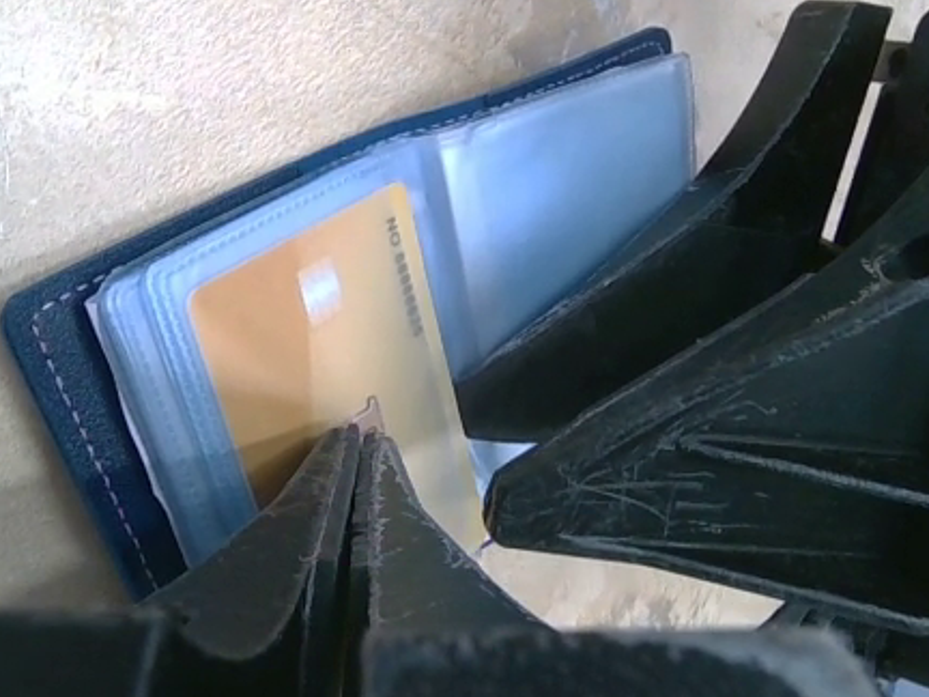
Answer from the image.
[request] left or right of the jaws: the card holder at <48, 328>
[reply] left
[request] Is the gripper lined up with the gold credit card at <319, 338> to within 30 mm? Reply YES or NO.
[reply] YES
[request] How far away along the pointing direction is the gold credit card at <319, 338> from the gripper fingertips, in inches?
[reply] 0.6
